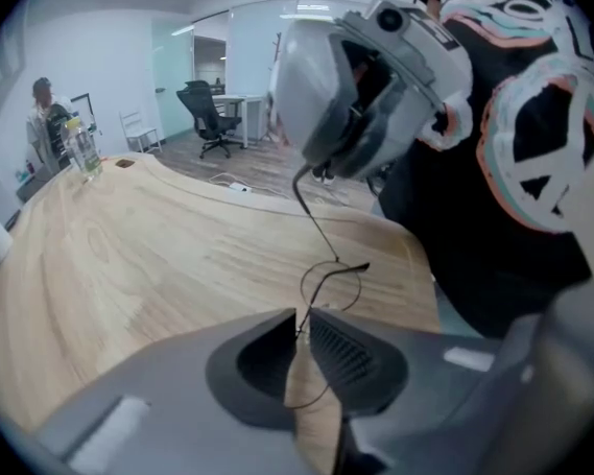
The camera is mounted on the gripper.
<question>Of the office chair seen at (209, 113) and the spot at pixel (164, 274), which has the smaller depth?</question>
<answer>The spot at pixel (164, 274)</answer>
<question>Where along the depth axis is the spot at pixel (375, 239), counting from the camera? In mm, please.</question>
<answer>194mm</answer>
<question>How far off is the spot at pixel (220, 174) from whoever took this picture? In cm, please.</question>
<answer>162.1cm</answer>
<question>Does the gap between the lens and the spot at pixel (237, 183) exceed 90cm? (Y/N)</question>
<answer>Y</answer>
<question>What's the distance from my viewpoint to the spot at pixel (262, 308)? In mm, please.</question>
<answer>126mm</answer>
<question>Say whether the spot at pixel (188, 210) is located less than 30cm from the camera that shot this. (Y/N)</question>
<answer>Y</answer>
